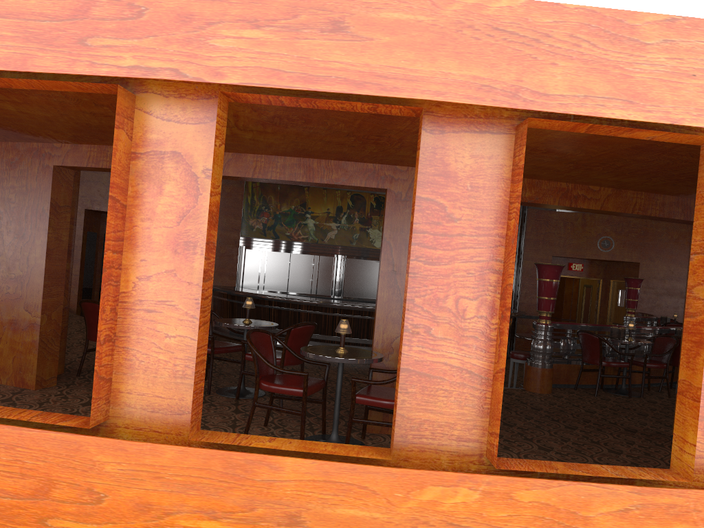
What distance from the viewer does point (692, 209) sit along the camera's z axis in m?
5.45

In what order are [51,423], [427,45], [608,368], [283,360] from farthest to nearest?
[608,368] > [283,360] > [51,423] > [427,45]

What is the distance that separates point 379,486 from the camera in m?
2.42

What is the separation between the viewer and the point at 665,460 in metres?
5.06

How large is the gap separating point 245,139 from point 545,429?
3.82m

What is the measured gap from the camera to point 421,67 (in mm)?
2404

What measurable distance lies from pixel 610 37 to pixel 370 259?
12496 mm

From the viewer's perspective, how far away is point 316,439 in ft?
15.6

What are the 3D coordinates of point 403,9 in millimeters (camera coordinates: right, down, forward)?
(202, -1038, 2405)

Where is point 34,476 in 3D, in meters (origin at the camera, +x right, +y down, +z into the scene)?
(-1.31, 0.84, 2.51)

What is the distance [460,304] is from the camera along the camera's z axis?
8.66 ft

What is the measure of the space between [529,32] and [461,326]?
1.23 metres

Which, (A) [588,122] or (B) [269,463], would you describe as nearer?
(B) [269,463]

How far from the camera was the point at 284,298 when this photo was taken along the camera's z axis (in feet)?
39.0

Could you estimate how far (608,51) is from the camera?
243 cm

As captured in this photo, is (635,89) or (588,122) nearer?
(635,89)

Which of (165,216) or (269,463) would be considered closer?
(269,463)

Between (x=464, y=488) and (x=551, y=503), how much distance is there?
0.36 meters

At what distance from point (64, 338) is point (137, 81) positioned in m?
4.44

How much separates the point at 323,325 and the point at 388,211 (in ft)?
23.0

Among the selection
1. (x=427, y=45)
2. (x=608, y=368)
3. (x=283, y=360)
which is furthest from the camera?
(x=608, y=368)

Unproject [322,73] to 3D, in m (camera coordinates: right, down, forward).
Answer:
(-0.12, -0.79, 2.42)

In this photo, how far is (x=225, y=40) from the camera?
2.43m
